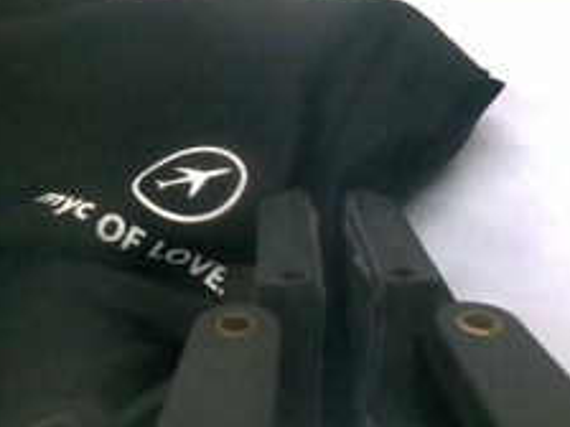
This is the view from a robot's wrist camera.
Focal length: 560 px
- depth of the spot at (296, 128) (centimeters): 11.8
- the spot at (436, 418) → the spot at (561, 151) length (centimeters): 10.8
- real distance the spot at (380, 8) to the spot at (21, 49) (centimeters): 9.7
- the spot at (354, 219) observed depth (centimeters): 9.1
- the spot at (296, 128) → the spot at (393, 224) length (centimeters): 3.9
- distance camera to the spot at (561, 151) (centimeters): 15.0
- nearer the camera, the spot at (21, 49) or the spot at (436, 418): spot at (436, 418)
